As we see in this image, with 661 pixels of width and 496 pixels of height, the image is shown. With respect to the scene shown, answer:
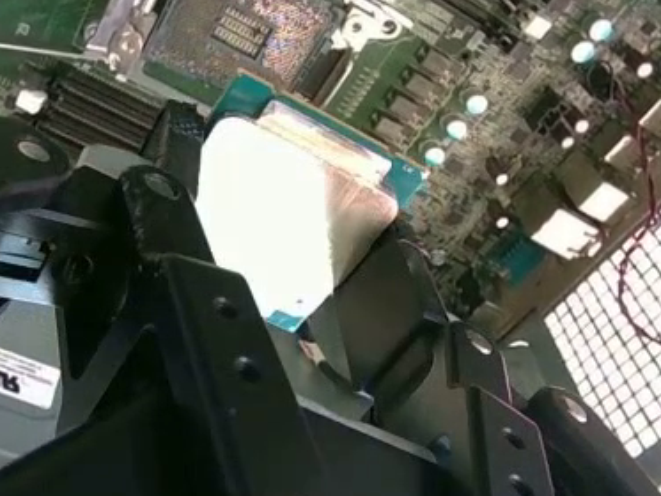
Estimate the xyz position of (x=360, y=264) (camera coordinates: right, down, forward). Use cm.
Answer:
(0.6, 0.4, 15.4)

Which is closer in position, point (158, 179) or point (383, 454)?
point (383, 454)

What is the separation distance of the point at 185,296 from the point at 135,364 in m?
0.013

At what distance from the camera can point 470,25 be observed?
267mm

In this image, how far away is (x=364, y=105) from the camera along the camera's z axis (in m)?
0.282

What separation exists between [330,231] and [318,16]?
13.6cm

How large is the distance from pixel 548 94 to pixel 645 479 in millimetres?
203

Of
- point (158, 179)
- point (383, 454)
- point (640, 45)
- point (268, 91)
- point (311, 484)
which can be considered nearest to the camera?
point (311, 484)

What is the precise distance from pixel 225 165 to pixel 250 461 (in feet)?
0.256

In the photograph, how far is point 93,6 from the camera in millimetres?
248

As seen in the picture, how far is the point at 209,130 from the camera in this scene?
0.131 metres

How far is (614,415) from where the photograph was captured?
10.21 inches

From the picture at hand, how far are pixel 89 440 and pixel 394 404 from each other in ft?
0.213

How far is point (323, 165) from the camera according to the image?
0.137m

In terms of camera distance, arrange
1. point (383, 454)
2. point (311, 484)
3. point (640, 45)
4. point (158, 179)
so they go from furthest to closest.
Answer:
point (640, 45), point (158, 179), point (383, 454), point (311, 484)

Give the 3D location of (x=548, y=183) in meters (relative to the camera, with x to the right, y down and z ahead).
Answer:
(0.088, -0.027, 0.301)

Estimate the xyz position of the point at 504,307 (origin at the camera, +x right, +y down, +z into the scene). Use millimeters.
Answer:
(75, 26, 324)

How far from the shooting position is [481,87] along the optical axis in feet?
0.928

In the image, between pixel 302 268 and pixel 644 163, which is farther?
pixel 644 163

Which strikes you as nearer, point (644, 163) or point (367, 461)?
point (367, 461)

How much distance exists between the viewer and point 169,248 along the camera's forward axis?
0.093 m

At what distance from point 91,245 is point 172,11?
17.1 centimetres

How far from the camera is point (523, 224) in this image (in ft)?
0.986
